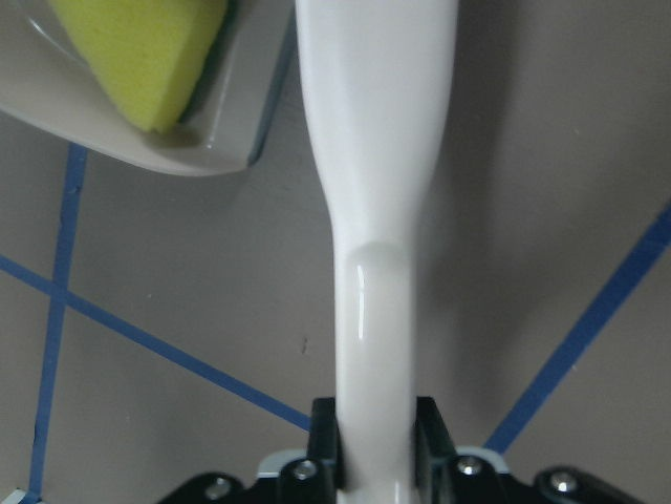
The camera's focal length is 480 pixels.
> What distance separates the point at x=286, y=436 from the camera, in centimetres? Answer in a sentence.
Looking through the camera, the point at x=286, y=436 is about 26.1 centimetres away.
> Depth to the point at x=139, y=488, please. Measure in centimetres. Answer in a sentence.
The point at x=139, y=488 is at a depth of 31.0 centimetres.
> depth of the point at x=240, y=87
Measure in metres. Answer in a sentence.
Seen from the camera, the point at x=240, y=87 lies at a depth of 0.197 metres.
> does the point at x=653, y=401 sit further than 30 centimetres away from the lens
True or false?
false
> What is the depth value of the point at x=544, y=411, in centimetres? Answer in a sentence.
From the viewpoint of this photo, the point at x=544, y=411 is 21.4 centimetres away.
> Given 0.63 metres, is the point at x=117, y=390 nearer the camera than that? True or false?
true
